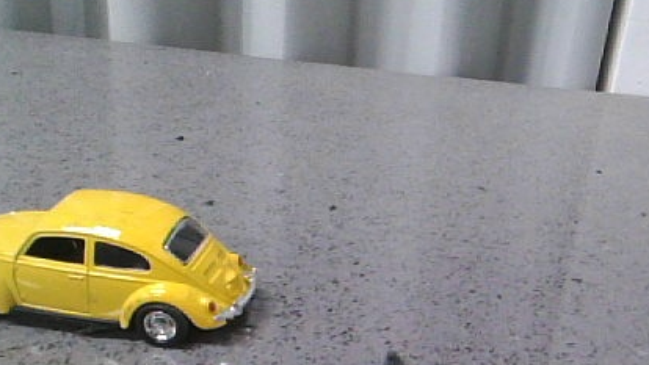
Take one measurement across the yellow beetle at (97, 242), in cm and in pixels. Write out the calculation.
True size ≈ 4.5 cm
Edges: (87, 316), (104, 192)
Apparent size = sqrt((104 - 87)^2 + (316 - 192)^2) = 125 px
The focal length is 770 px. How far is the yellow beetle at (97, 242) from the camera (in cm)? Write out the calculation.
Depth = focal length * true size / apparent size = 770 * 4.5 / 125 = 27.7 cm
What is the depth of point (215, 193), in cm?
38.7
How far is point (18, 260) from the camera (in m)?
0.263
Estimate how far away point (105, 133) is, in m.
0.445
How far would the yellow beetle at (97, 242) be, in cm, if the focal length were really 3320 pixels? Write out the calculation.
Depth = focal length * true size / apparent size = 3320 * 4.5 / 125 = 119.5 cm
